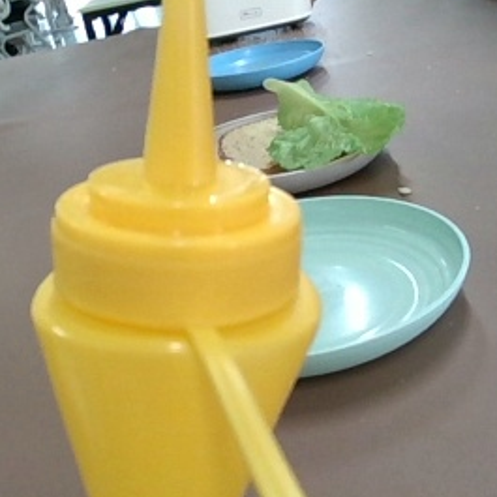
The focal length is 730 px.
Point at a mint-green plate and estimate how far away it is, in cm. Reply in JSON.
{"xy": [385, 261], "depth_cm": 44.7}
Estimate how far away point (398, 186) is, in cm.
56.7
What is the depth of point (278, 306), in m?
0.107
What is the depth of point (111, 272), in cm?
9.9
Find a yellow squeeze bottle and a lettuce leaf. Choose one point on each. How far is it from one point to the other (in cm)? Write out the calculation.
Yellow squeeze bottle: pixel (177, 242), depth ≈ 9.9 cm
Lettuce leaf: pixel (327, 130), depth ≈ 58.5 cm
Offset in the image plane ≈ 15.7 cm
Depth offset = 58.5 - 9.9 = 48.6 cm
Total distance = √(offset in the image plane² + depth offset²) = √(15.7² + 48.6²) = 51.1 cm
